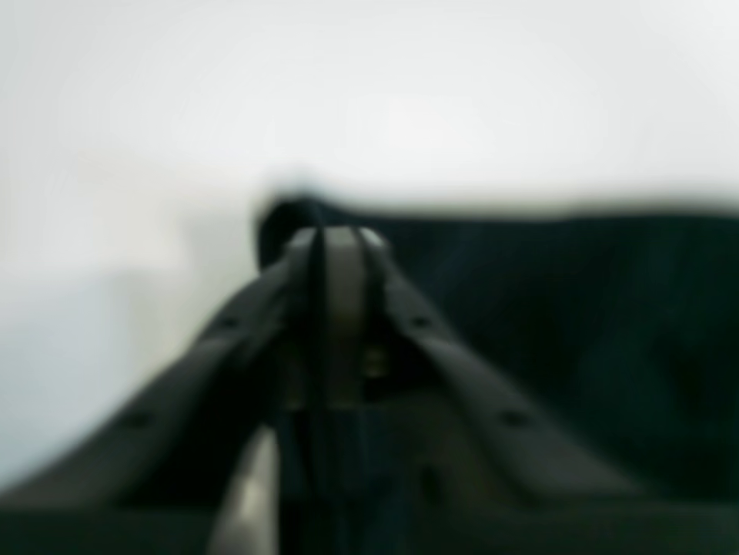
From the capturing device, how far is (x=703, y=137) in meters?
0.215

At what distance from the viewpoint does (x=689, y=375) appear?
17.7cm

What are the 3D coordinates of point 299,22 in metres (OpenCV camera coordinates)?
(-0.035, -0.126, 0.206)

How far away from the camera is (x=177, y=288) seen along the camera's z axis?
0.165 meters

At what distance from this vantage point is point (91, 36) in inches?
7.42

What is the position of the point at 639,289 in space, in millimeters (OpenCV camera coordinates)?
(109, 5, 181)

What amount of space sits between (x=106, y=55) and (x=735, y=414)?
12.32 inches

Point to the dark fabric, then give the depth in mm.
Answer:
(601, 308), 177 mm

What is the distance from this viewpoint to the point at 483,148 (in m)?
0.200

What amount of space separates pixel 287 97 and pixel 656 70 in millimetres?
186

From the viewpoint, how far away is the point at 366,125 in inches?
7.68

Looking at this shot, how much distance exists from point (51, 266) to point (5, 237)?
0.024m

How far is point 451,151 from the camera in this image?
0.647ft

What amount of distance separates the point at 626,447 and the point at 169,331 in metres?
0.184

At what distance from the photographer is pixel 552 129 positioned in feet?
0.678
